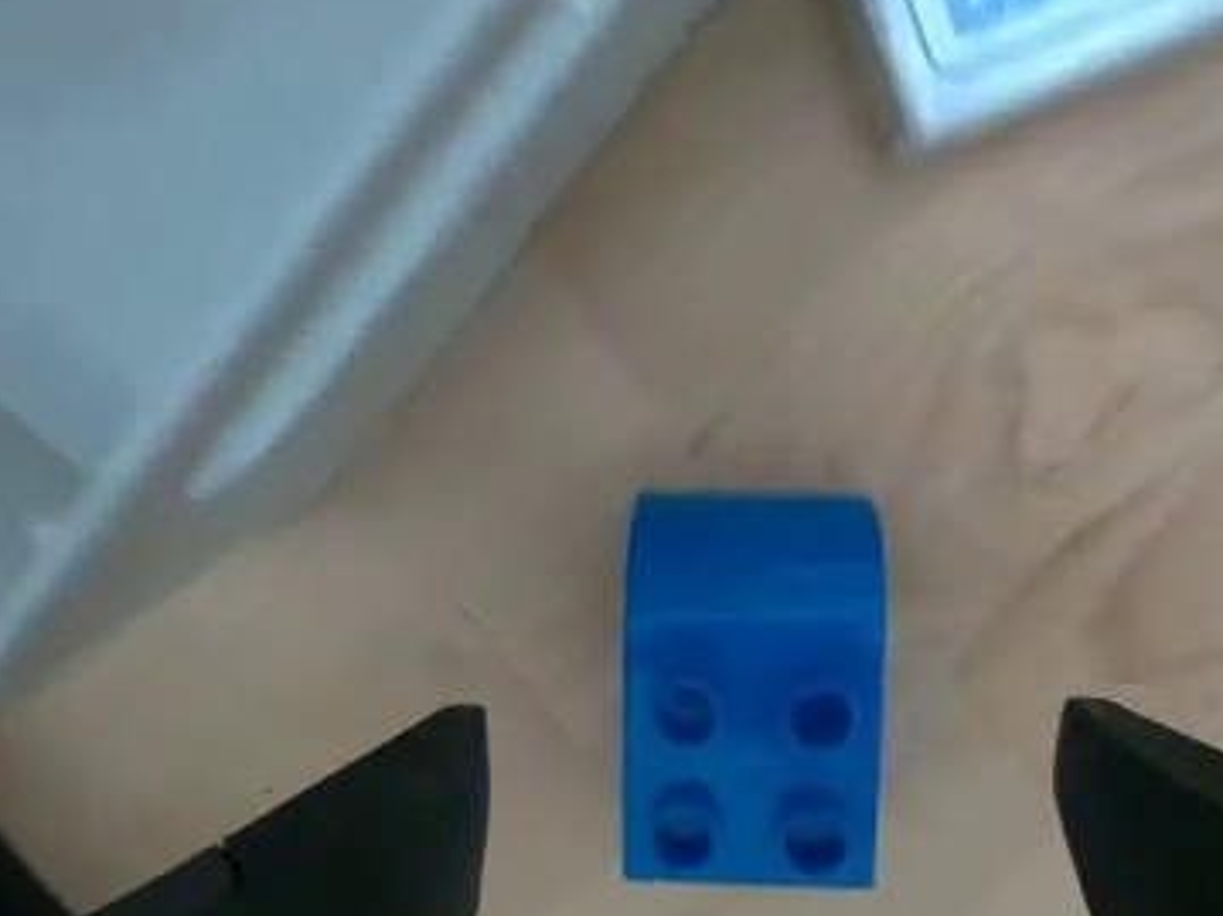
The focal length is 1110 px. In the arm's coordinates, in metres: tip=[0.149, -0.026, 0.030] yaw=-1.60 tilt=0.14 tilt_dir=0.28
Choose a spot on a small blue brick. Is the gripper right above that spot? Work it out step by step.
Small blue brick: pixel (751, 689)
Spot straight below the gripper: (756, 664)
Gap right in the image ≈ 0.000 m
Gap up in the image ≈ -0.004 m
Image right, in the arm's axes = (cos(yaw), sin(yaw)) = (cos(-1.60), sin(-1.60)) = (-0.029, -1.000)
Image up, in the arm's axes = (-sin(yaw), cos(yaw)) = (1.000, -0.029)
Move = gap right × image right + gap up × image up = 0.000 × (-0.029, -1.000) + (-0.004) × (1.000, -0.029) = (-0.004, 0.000) m
New position = tip + move = (0.149, -0.026) + (-0.004, 0.000) = (0.145, -0.026) m
Length of the move = √((-0.004)² + 0.000²) = 0.004 m
Lined up (within 0.02 m)? 0.004 < 0.02, so yes
